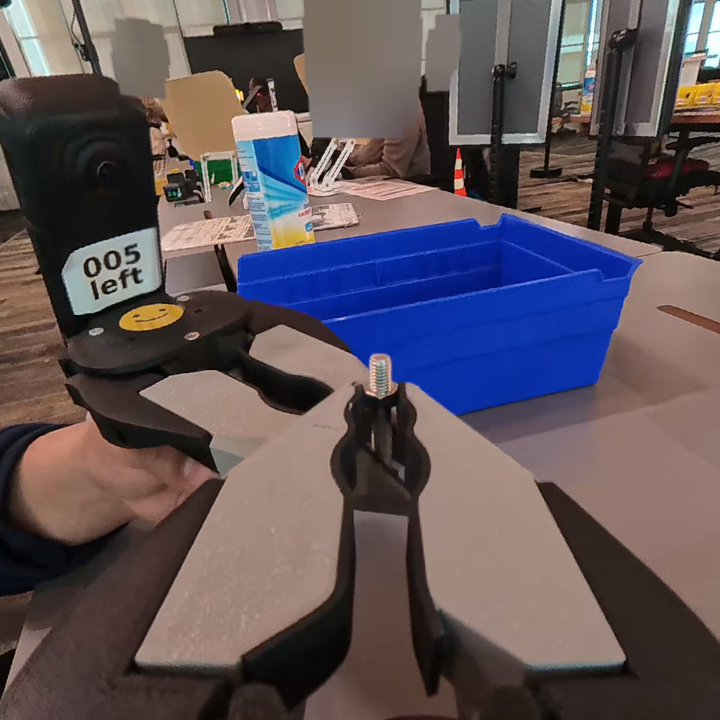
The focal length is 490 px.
Camera-to-wipes canister at x=271, y=182 range? No need to be exact.
Looking through the camera, the wipes canister at x=271, y=182 is about 71 centimetres away.
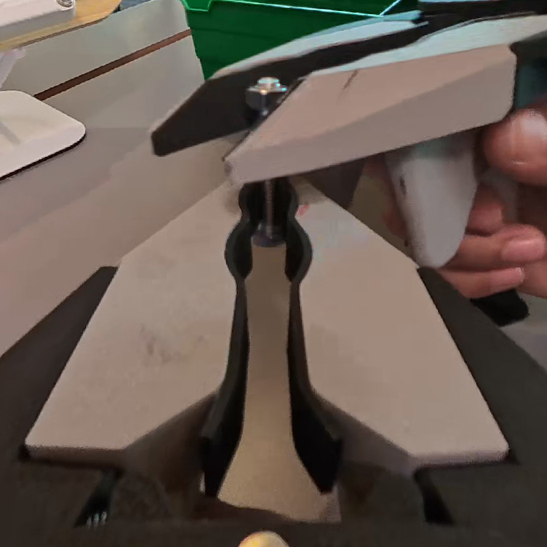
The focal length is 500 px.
Camera-to-green bin at x=255, y=19 range? No need to be exact.
Looking through the camera, the green bin at x=255, y=19 is about 35 centimetres away.
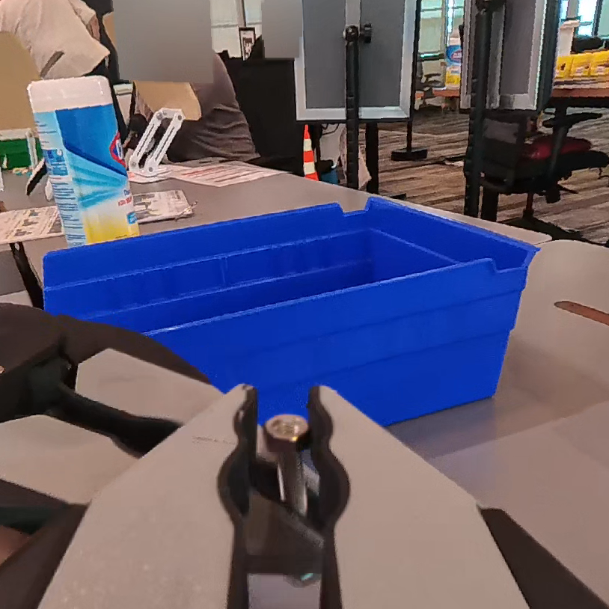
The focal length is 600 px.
Camera-to-wipes canister at x=80, y=164 range? No need to be exact.
Looking through the camera, the wipes canister at x=80, y=164 is about 69 centimetres away.
